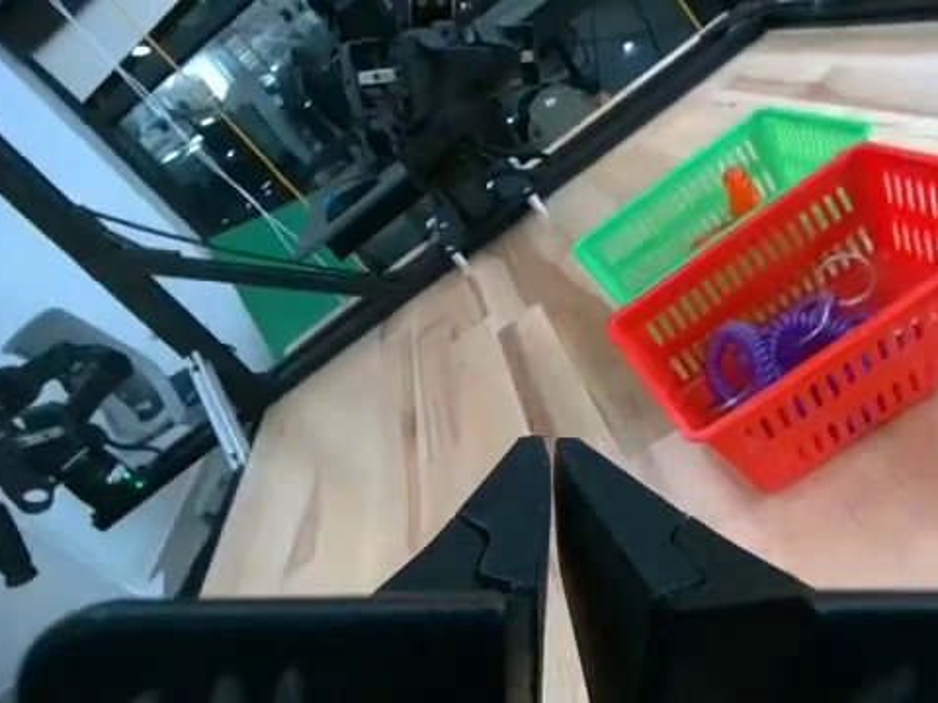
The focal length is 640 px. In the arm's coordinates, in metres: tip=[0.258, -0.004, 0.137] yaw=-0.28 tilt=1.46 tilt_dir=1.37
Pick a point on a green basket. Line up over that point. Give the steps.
Green basket: at (784, 143)
Going straight down, the gripper lands: below the image
Offset right in the image ≈ 0.132 m
Offset up in the image ≈ 0.318 m
Image right, in the arm's axes = (cos(yaw), sin(yaw)) = (cos(-0.28), sin(-0.28)) = (0.961, -0.276)
Image up, in the arm's axes = (-sin(yaw), cos(yaw)) = (0.276, 0.961)
Move = offset right * image right + offset up * image up = 0.132 * (0.961, -0.276) + 0.318 * (0.276, 0.961) = (0.215, 0.269) m
Target = tip + move = (0.258, -0.004) + (0.215, 0.269) = (0.473, 0.265) m
Distance to move = sqrt(0.215^2 + 0.269^2) = 0.344 m
Lined up before moving (within 0.02 m)? 0.344 >= 0.02, so no
